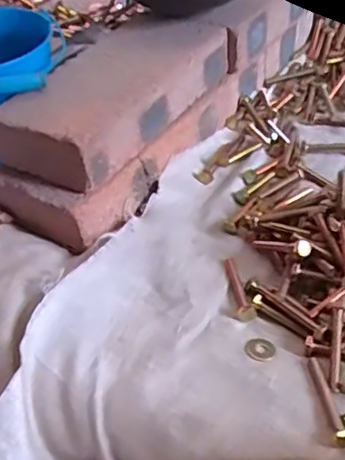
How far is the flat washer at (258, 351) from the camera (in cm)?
41.4
